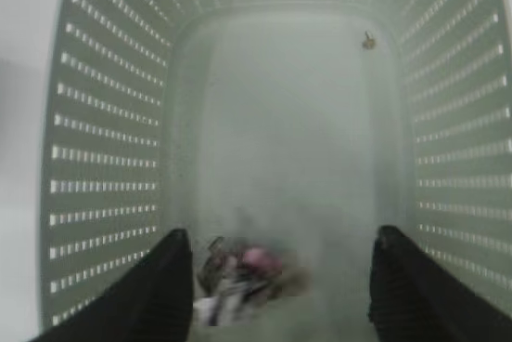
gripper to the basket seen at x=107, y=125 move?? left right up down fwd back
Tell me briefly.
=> Roughly 71 mm left, 1 mm up and 80 mm forward.
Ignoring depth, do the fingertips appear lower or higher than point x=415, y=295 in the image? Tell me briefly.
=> The fingertips are higher in the image.
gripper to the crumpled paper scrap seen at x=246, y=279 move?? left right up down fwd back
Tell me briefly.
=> Roughly 15 mm left, 75 mm down and 72 mm forward.
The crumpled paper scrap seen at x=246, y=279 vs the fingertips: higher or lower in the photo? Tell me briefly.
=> In the photo, the crumpled paper scrap seen at x=246, y=279 appears lower than the fingertips.
